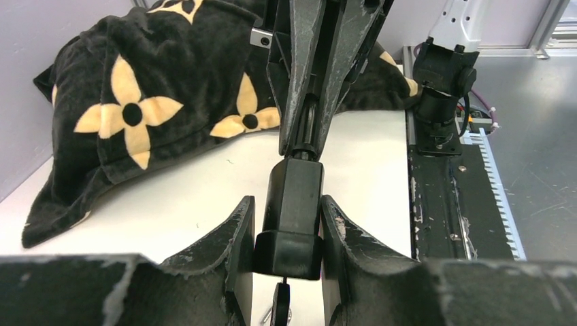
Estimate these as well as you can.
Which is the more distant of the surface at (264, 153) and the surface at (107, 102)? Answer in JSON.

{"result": "surface at (264, 153)"}

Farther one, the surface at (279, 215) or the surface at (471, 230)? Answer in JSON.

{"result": "surface at (471, 230)"}

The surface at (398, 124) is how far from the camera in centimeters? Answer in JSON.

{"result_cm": 55.8}

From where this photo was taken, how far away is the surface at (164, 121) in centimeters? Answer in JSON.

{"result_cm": 47.3}

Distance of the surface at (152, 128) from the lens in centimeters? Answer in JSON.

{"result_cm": 47.0}

